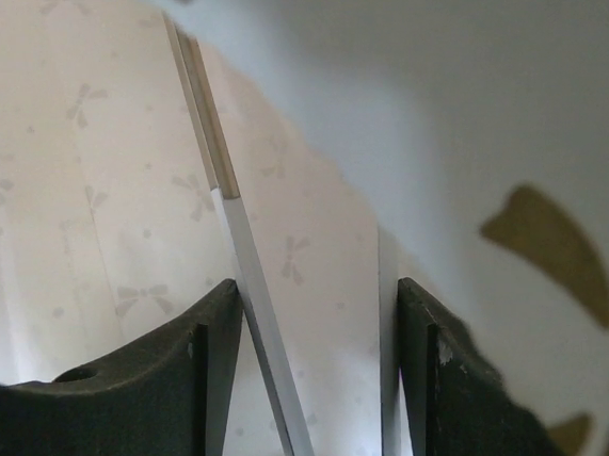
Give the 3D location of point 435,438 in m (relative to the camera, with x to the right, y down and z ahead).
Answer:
(0.026, 0.041, 0.088)

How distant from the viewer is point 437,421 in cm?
8.6

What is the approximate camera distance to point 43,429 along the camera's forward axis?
4.7cm

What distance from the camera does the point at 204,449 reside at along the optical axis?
0.309 feet

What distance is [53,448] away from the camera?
4.9 centimetres

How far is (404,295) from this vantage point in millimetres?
126

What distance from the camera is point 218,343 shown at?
0.347 feet

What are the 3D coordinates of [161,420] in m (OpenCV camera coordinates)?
(-0.022, 0.030, 0.071)

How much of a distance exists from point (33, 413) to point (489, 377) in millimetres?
62

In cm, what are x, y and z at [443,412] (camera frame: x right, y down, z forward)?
(2.6, 3.4, 8.3)

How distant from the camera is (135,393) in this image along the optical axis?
0.065 metres

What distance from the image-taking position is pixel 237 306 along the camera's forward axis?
13.1 centimetres

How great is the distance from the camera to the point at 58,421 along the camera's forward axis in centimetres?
4.8
